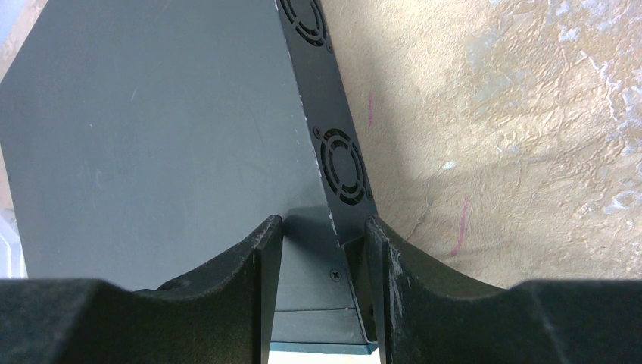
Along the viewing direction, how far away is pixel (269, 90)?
Roughly 15.5 cm from the viewpoint.
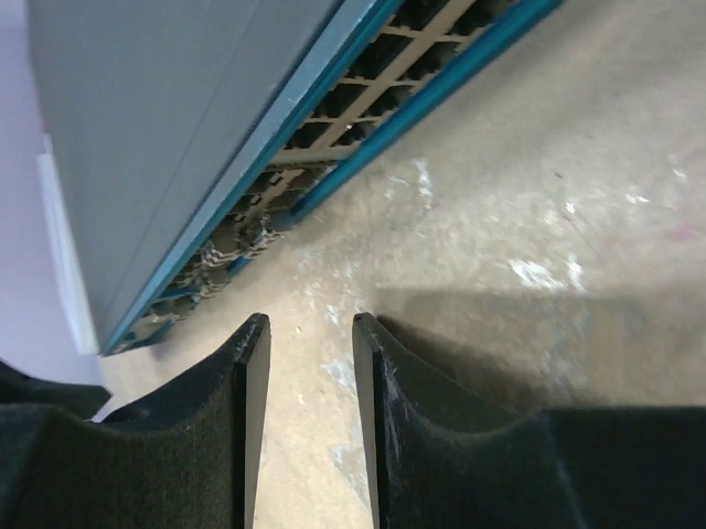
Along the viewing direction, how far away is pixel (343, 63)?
Roughly 8.1 cm from the viewpoint.
